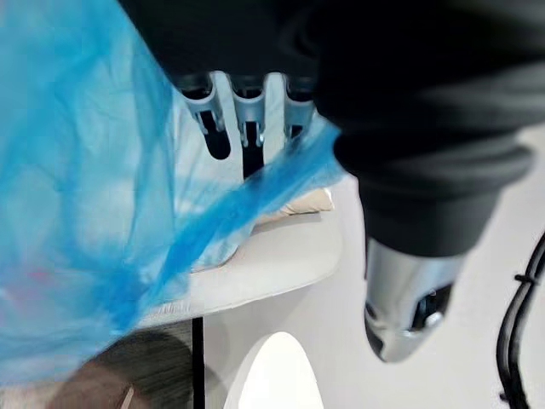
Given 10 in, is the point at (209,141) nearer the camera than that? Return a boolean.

true

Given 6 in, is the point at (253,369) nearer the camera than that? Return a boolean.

false

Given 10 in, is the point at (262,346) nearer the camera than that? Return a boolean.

false

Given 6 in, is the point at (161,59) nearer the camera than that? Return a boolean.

true

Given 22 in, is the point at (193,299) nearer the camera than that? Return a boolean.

true

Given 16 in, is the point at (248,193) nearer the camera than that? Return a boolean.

true

